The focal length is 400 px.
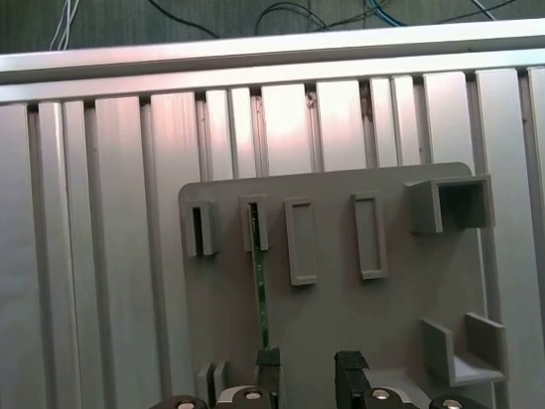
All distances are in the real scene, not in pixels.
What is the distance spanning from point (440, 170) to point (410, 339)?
0.120 meters

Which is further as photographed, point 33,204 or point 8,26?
point 8,26

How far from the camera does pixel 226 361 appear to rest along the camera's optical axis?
26.6 cm

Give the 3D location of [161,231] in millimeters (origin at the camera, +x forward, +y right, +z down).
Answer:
(279, -78, 19)

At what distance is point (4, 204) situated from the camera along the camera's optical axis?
281mm

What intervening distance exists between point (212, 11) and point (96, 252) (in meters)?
1.041

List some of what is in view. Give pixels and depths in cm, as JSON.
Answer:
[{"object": "grey fixture tray", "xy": [384, 310], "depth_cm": 26.8}, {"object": "ribbed aluminium table", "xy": [68, 270], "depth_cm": 27.8}]

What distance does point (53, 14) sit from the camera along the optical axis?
1.150 metres

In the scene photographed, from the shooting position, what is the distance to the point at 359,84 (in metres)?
0.291

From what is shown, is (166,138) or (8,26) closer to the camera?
(166,138)

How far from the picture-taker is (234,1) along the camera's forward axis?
44.92 inches

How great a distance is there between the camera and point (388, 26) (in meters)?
1.137

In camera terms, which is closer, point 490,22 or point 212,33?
point 490,22

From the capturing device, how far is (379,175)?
274 millimetres

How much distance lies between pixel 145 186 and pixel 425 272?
20.7 centimetres

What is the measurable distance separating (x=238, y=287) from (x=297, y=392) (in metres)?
0.083

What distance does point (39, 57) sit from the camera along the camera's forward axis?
28.6 centimetres

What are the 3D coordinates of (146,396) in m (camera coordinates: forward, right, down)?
(0.271, -0.088, 0.134)
